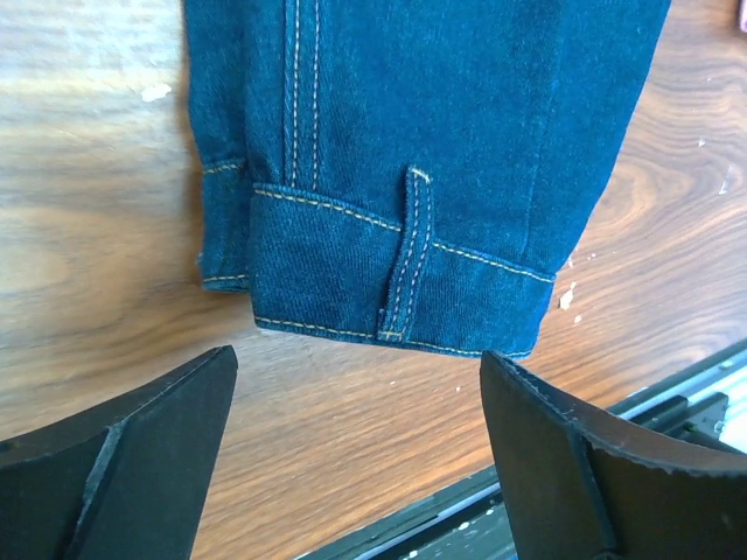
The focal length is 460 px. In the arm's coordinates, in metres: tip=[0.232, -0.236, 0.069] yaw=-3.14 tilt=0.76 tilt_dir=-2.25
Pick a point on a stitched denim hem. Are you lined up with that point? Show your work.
Stitched denim hem: at (397, 281)
Going straight down, the gripper lands at: (290, 307)
Gap right in the image ~ 0.015 m
Gap up in the image ~ 0.024 m
Image right, in the arm's axes = (cos(yaw), sin(yaw)) = (cos(-3.14), sin(-3.14)) = (-1.000, -0.002)
Image up, in the arm's axes = (-sin(yaw), cos(yaw)) = (0.002, -1.000)
Move = gap right * image right + gap up * image up = 0.015 * (-1.000, -0.002) + 0.024 * (0.002, -1.000) = (-0.015, -0.024) m
Goal = tip + move = (0.232, -0.236) + (-0.015, -0.024) = (0.217, -0.260) m
Length of the move = sqrt((-0.015)**2 + (-0.024)**2) = 0.028 m
Lined up (within 0.02 m)? 0.028 >= 0.02, so no
